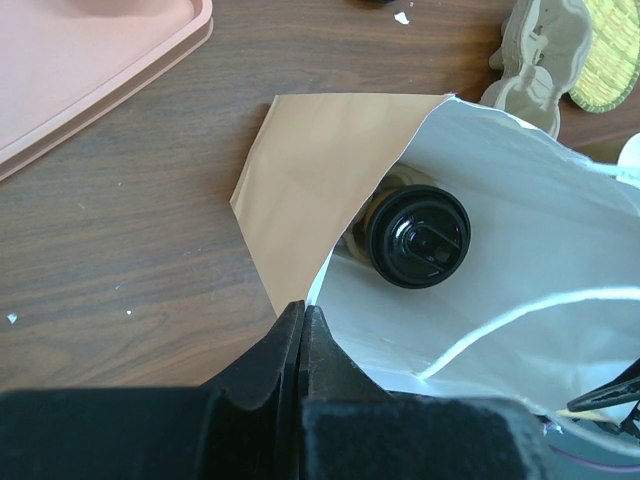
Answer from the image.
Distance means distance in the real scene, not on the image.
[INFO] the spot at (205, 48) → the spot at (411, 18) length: 22.9 centimeters
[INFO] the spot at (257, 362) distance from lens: 8.7 centimeters
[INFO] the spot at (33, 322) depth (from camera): 33.1 centimeters
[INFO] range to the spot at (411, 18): 42.7 centimeters
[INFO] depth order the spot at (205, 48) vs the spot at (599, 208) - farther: the spot at (205, 48)
